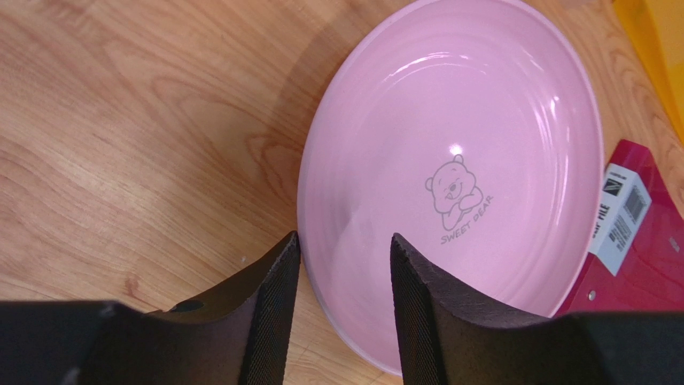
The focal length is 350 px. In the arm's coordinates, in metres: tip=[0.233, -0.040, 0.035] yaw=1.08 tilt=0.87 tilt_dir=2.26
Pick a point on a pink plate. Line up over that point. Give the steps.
Pink plate: pixel (449, 161)
Spot straight below the gripper: (329, 232)
Error right in the image ≈ 0.072 m
Error up in the image ≈ 0.034 m
Image right, in the arm's axes = (cos(yaw), sin(yaw)) = (cos(1.08), sin(1.08)) = (0.471, 0.882)
Image up, in the arm's axes = (-sin(yaw), cos(yaw)) = (-0.882, 0.471)
Move = error right × image right + error up × image up = 0.072 × (0.471, 0.882) + 0.034 × (-0.882, 0.471) = (0.004, 0.080) m
Target = tip + move = (0.233, -0.040) + (0.004, 0.080) = (0.237, 0.040) m
Length of the move = √(0.004² + 0.080²) = 0.080 m
Already lined up (within 0.02 m)? 0.080 ≥ 0.02, so no
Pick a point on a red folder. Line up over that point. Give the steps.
Red folder: pixel (643, 265)
Spot straight below the gripper: (329, 232)
Error right in the image ≈ 0.287 m
Error up in the image ≈ -0.052 m
Image right, in the arm's axes = (cos(yaw), sin(yaw)) = (cos(1.08), sin(1.08)) = (0.471, 0.882)
Image up, in the arm's axes = (-sin(yaw), cos(yaw)) = (-0.882, 0.471)
Move = error right × image right + error up × image up = 0.287 × (0.471, 0.882) + (-0.052) × (-0.882, 0.471) = (0.181, 0.229) m
Target = tip + move = (0.233, -0.040) + (0.181, 0.229) = (0.414, 0.189) m
Length of the move = √(0.181² + 0.229²) = 0.292 m
Already lined up (within 0.02 m)? 0.292 ≥ 0.02, so no
